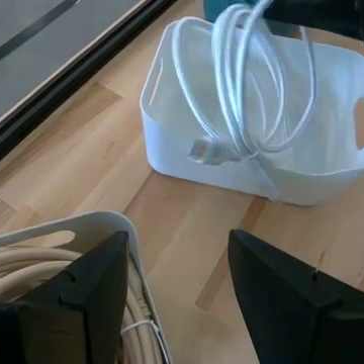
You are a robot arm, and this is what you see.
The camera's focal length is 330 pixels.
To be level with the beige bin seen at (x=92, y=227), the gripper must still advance 0.097m.
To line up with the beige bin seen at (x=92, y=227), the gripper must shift left.
